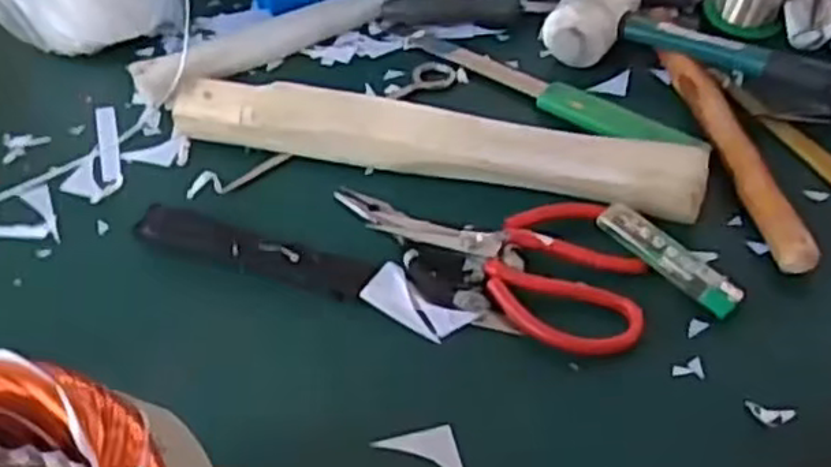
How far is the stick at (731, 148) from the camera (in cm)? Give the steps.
Edges: (681, 54), (807, 272)
True span ≈ 15.4 cm
Apparent span = √((807 - 681)² + (272 - 54)²) = 252 px
Focal length ≈ 870 px
Distance from the camera = focal length · true span / apparent span = 870 · 15.4 / 252 = 53.2 cm
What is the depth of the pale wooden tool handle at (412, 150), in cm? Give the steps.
Edges: (174, 102), (707, 187)
True span ≈ 33.4 cm
Apparent span = √((707 - 174)² + (187 - 102)²) = 540 px
Distance from the camera = focal length · true span / apparent span = 870 · 33.4 / 540 = 53.8 cm
